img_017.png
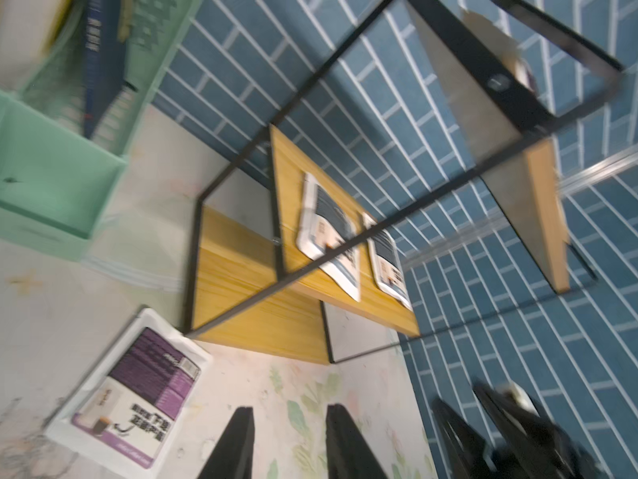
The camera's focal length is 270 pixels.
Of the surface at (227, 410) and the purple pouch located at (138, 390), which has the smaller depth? the purple pouch located at (138, 390)
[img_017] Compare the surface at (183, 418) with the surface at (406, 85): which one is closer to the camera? the surface at (183, 418)
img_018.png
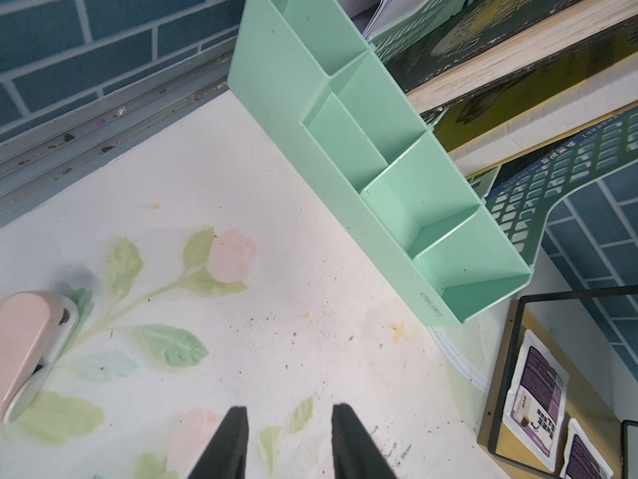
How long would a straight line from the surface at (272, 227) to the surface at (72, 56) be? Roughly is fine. approx. 209 mm
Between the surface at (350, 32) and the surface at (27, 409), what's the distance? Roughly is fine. approx. 339 mm
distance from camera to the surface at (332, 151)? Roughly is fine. approx. 275 mm
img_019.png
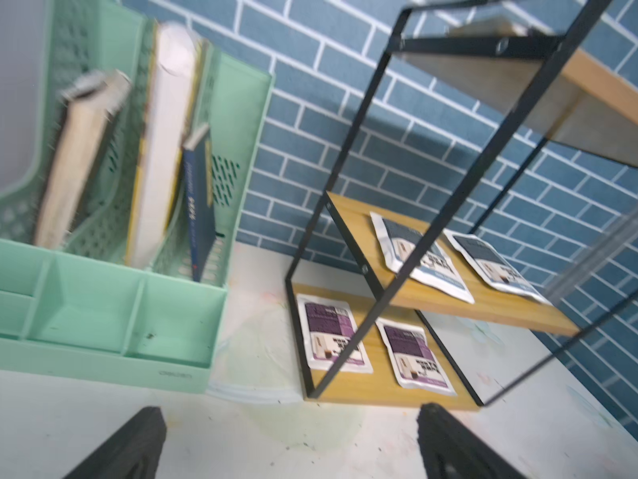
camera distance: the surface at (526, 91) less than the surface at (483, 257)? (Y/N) Y
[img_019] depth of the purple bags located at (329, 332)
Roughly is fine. approx. 395 mm
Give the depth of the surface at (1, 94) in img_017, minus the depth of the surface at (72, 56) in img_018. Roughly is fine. -28 mm
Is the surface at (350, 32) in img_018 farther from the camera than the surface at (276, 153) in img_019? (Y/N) N
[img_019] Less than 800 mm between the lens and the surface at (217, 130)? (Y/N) Y
